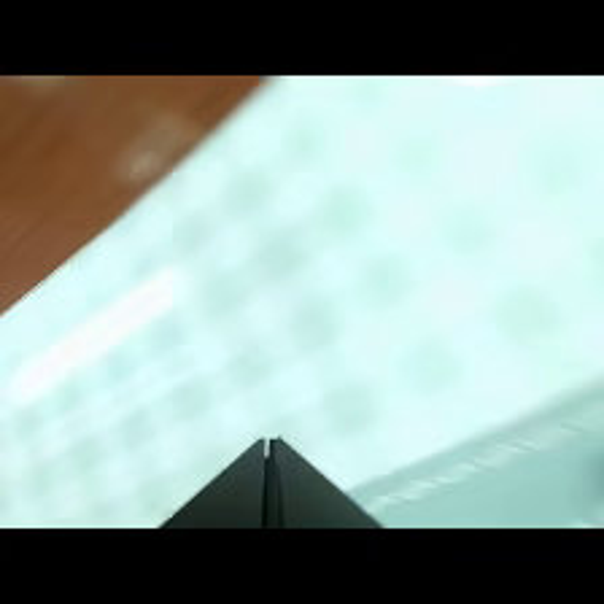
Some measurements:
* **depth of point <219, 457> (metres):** 0.576
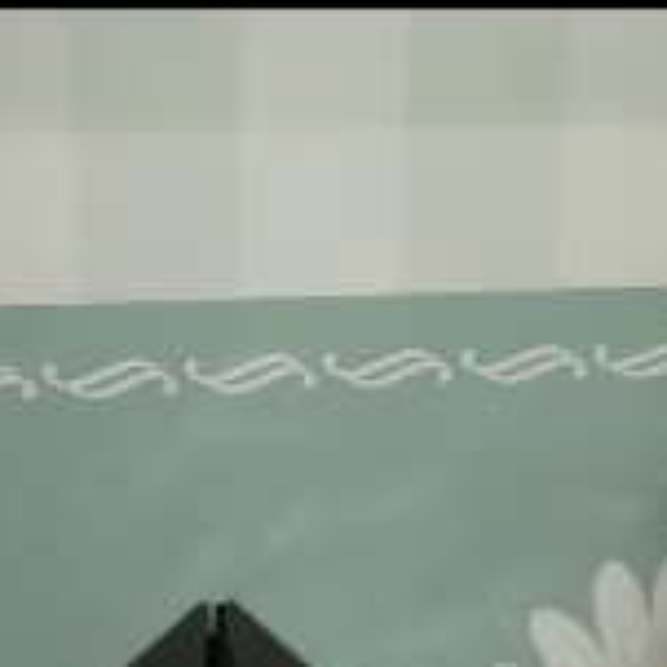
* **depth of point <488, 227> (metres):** 0.272
